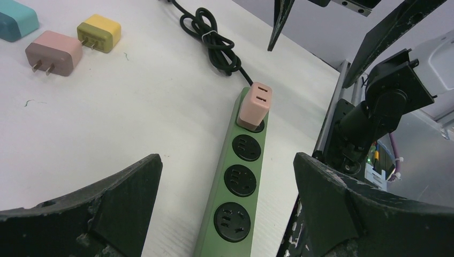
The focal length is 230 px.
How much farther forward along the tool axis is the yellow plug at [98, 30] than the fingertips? 22 centimeters
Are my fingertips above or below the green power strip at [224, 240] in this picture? Above
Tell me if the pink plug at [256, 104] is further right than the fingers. Yes
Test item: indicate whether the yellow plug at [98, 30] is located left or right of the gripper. Left
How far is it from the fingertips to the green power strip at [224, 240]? 10 centimeters
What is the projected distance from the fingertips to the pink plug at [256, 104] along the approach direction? 11 centimeters
